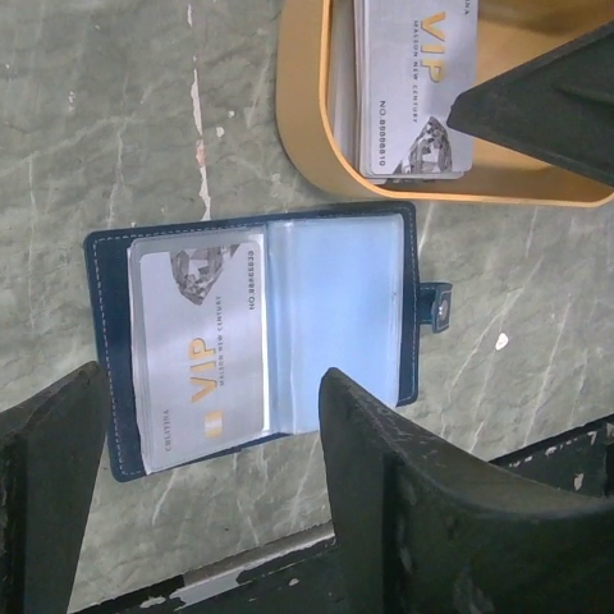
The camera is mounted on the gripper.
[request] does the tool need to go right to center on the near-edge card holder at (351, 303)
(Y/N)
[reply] Y
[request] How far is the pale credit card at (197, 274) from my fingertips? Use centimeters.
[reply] The separation between the fingertips and the pale credit card at (197, 274) measures 7.6 cm.
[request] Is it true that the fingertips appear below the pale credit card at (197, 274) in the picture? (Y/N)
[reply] Y.
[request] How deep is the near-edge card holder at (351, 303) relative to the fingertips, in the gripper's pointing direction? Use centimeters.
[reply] The along-axis distance from the fingertips to the near-edge card holder at (351, 303) works out to 8.1 cm.
